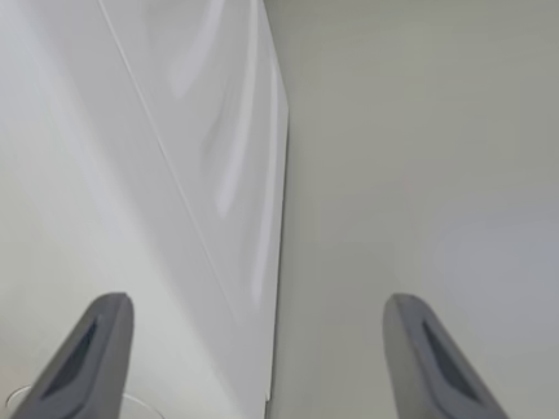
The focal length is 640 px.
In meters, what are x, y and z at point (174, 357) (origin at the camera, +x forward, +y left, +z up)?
(0.346, 0.057, -0.082)

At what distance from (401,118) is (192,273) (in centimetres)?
39.5

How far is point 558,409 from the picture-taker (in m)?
0.43

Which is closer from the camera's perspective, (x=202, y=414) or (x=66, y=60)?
(x=66, y=60)

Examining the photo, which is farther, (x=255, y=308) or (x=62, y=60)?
(x=255, y=308)

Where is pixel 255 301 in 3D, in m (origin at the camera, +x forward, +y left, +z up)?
(0.448, 0.016, -0.066)

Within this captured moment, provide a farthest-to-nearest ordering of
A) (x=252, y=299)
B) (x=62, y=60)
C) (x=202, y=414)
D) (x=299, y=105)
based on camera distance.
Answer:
(x=299, y=105) → (x=252, y=299) → (x=202, y=414) → (x=62, y=60)

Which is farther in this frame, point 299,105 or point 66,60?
point 299,105

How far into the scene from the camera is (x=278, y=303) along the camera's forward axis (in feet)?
1.76

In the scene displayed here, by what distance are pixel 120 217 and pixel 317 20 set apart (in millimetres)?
637

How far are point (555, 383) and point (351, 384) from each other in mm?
139

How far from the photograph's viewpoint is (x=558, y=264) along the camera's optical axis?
1.649 feet

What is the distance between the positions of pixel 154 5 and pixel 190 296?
14.9 centimetres

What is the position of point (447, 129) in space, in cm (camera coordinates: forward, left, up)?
(63.5, -16.6, 7.8)

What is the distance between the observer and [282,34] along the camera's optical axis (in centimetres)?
83.7

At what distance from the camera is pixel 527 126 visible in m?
0.61

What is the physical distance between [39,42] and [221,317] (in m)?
0.21

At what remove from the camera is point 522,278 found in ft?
1.65

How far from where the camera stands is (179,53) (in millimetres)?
346

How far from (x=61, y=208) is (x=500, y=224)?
392 millimetres

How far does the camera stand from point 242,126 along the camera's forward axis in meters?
0.47

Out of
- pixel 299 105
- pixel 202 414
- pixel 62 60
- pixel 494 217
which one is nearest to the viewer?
pixel 62 60

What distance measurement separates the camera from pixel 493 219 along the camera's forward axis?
21.53 inches
